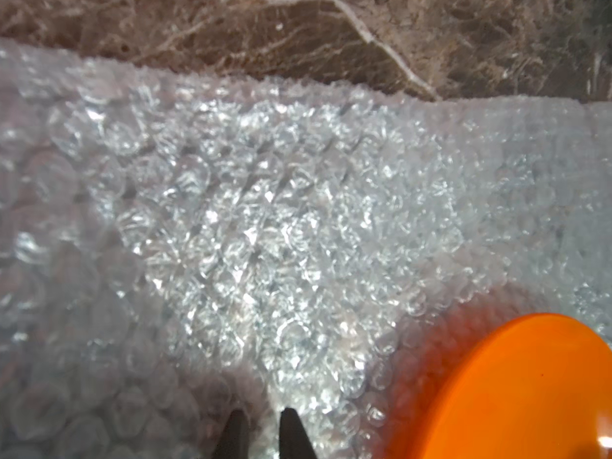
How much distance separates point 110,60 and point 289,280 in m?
0.079

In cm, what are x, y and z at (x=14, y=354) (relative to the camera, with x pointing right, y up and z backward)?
(-6.9, -2.8, -6.9)

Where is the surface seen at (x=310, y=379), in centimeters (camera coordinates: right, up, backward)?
(0.1, -4.6, -10.9)

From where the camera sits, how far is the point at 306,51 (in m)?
0.118

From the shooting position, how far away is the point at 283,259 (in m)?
0.107

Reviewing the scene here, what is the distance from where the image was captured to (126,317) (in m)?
0.082

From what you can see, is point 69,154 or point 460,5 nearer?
point 69,154

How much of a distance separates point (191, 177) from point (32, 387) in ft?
0.209

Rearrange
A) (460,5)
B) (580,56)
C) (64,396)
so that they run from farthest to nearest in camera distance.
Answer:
(580,56)
(460,5)
(64,396)

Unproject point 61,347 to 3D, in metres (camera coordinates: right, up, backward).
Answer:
(-0.061, -0.028, -0.074)

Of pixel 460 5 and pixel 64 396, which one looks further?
pixel 460 5

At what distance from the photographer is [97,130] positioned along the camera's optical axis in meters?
0.082

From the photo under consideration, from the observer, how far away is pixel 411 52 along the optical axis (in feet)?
0.471

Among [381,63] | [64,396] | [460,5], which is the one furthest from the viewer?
[460,5]

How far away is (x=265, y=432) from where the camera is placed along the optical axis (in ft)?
0.327

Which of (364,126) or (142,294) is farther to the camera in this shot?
(364,126)

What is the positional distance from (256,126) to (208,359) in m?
0.069

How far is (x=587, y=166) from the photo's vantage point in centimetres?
20.5

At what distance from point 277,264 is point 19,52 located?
0.087m

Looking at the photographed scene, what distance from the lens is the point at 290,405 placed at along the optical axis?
0.343 feet

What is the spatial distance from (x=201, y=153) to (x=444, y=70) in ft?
0.373

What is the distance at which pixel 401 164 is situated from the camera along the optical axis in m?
0.136

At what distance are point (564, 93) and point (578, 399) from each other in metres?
0.143
